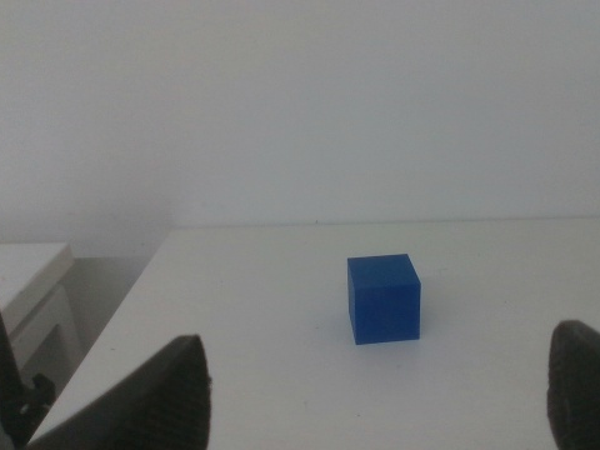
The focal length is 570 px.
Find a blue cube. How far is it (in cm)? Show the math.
Pixel: (384, 298)
Edge pixels: (381, 255), (388, 341)
Apparent size = sqrt((388 - 381)**2 + (341 - 255)**2) = 86 px
Physical size ~ 7.2 cm
Distance from the camera = focal length * physical size / apparent size = 570 * 7.2 / 86 = 47.7 cm
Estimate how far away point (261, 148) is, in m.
0.63
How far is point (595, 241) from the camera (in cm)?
61.1
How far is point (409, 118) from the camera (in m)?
0.61
